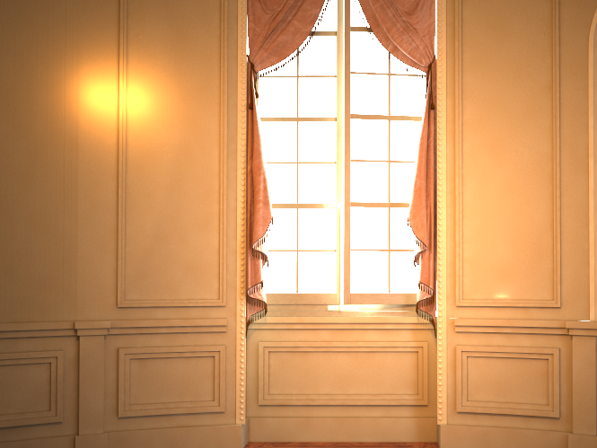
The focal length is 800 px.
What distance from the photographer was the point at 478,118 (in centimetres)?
531

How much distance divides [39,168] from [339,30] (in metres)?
2.25

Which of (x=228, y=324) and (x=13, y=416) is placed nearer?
(x=13, y=416)

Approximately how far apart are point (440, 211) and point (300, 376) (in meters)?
1.54

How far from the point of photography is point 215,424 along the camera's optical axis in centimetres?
540

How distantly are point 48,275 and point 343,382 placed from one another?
82.1 inches

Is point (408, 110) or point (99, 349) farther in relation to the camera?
point (408, 110)

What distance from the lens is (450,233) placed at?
533 cm

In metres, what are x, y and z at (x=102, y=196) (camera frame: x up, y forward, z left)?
(0.18, 5.32, 1.25)

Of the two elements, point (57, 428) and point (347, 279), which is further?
point (347, 279)

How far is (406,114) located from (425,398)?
202cm

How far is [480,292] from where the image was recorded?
5228 millimetres

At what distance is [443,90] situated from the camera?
17.7ft

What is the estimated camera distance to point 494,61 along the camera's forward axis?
529 cm

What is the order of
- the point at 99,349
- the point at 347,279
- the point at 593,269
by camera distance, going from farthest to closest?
the point at 347,279, the point at 99,349, the point at 593,269

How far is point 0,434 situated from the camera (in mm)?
4969

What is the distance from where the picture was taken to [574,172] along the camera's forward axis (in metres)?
4.99

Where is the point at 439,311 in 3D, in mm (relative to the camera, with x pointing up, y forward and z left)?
(-590, 5313, -953)

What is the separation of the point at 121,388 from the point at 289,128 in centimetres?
212

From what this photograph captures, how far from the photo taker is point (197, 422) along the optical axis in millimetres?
5380

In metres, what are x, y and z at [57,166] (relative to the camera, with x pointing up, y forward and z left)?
(0.36, 5.22, 1.50)

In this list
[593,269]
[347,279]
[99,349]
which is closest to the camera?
[593,269]

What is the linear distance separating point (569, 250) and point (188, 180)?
2565 mm
